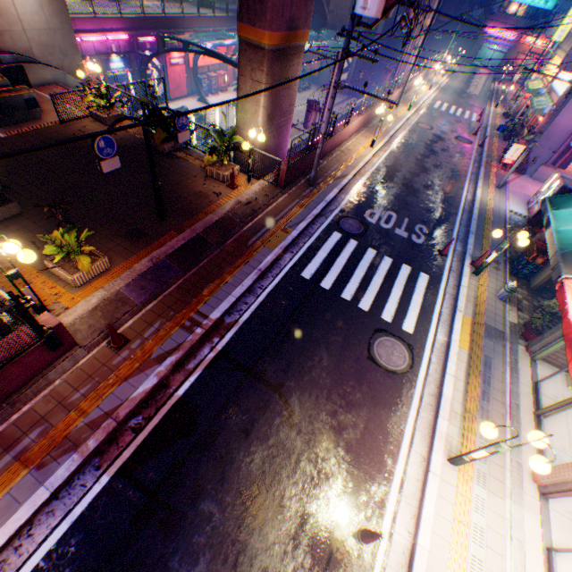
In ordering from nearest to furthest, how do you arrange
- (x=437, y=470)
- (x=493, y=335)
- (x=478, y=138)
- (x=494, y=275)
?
(x=437, y=470), (x=493, y=335), (x=494, y=275), (x=478, y=138)

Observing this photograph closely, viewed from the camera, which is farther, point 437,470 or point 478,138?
point 478,138

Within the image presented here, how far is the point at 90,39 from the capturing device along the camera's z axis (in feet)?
75.6

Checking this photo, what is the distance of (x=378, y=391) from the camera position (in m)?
7.62

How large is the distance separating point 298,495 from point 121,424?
400 cm

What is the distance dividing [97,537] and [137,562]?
2.68ft

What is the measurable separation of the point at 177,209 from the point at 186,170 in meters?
2.88

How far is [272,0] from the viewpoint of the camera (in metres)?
9.17

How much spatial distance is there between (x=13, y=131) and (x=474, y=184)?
77.4 ft

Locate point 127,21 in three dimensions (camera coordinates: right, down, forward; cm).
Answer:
(-1386, -2307, 2498)

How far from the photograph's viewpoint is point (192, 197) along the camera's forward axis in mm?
11148

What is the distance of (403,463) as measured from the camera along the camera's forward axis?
6.56 metres

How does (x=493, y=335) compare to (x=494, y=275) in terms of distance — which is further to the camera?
(x=494, y=275)

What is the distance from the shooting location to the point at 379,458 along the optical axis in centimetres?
655

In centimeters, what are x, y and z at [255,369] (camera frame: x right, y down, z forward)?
(-80, 217, 743)

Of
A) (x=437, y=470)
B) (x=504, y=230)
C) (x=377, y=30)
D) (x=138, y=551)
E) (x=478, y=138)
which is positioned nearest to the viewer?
(x=138, y=551)

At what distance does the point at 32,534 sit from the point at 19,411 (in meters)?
2.22

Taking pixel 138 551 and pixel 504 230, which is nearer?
pixel 138 551

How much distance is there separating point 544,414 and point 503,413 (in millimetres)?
1002

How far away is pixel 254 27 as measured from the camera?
9805 millimetres

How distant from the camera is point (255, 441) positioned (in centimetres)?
633

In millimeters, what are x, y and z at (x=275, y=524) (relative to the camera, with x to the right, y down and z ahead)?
(-197, 4561, 5477)

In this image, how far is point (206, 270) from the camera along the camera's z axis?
9078 mm
